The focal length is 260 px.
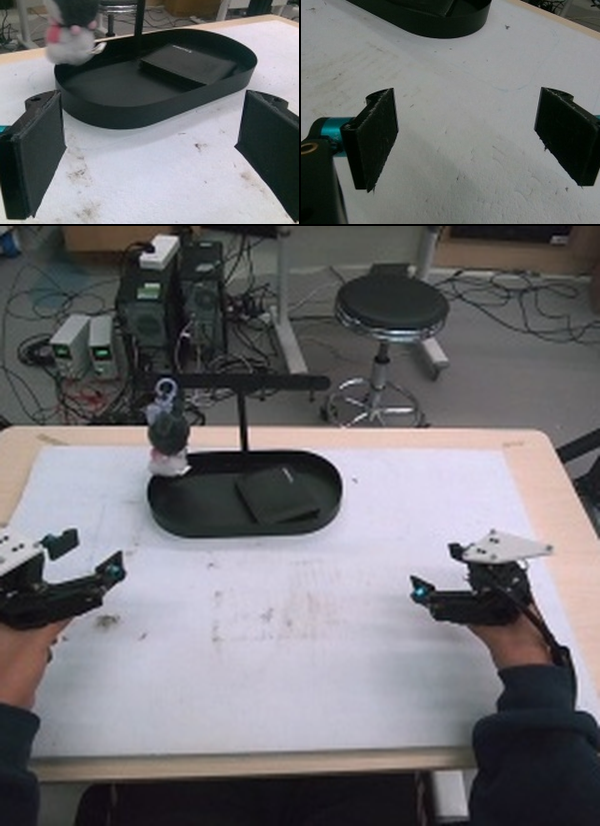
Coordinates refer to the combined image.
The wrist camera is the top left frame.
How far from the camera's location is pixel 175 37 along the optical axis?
44.3 cm

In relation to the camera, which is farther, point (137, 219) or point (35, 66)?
point (35, 66)

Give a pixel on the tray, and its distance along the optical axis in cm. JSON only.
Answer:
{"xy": [144, 114], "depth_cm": 26.9}

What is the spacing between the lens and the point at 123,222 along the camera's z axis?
0.638 ft

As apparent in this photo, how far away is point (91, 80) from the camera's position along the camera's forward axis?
13.34 inches

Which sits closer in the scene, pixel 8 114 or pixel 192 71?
pixel 8 114

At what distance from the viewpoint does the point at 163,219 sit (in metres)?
0.200

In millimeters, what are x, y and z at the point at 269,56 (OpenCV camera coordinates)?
(210, -98, 472)

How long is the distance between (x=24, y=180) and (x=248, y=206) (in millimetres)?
198

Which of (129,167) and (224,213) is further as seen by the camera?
(129,167)

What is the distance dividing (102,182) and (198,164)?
0.091 meters

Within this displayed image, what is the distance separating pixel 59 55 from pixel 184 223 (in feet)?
0.713

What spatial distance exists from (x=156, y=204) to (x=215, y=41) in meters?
0.321

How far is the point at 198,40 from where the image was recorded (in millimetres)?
453

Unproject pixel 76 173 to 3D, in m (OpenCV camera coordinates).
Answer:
(-0.064, 0.053, 0.223)

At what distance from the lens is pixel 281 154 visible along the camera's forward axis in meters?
0.086

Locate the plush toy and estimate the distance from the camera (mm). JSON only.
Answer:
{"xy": [71, 11], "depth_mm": 266}

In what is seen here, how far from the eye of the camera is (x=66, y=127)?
0.871 feet

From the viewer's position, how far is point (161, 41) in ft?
1.416
